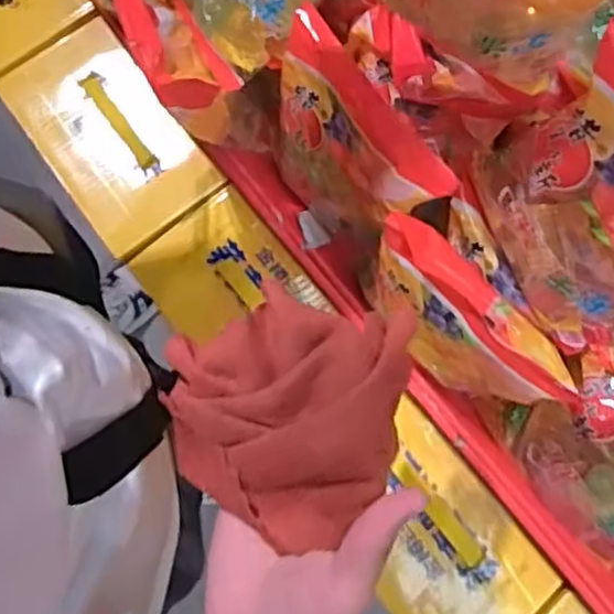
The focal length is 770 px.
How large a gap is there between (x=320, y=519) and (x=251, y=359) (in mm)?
89

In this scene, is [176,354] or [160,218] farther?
[160,218]

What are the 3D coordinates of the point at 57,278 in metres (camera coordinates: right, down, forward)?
(-0.162, -0.022, 0.528)

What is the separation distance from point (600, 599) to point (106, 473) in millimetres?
397

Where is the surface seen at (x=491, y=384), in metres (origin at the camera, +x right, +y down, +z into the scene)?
(0.126, 0.049, 0.543)

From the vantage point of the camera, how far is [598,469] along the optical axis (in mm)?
597

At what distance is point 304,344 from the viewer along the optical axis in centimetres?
43.8

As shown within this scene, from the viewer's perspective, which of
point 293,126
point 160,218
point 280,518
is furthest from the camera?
point 160,218

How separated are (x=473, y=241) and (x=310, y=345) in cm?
19.4

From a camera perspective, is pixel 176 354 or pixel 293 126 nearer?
pixel 176 354

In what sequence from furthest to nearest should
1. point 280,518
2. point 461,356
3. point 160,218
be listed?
point 160,218
point 461,356
point 280,518

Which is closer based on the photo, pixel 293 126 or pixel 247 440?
pixel 247 440

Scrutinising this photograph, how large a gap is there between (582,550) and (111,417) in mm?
378

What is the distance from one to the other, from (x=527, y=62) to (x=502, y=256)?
171 millimetres

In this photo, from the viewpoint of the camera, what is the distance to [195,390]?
465mm

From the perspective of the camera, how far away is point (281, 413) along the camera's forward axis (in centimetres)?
44.8

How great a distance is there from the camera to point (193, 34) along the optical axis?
592 mm

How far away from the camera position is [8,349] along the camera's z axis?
1.500 feet

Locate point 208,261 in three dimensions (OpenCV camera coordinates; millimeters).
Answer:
(-86, -44, 703)

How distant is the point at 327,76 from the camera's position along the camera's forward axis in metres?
0.54

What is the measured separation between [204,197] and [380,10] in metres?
0.24

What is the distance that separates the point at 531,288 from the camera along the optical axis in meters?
0.55

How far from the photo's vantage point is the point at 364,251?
2.159ft
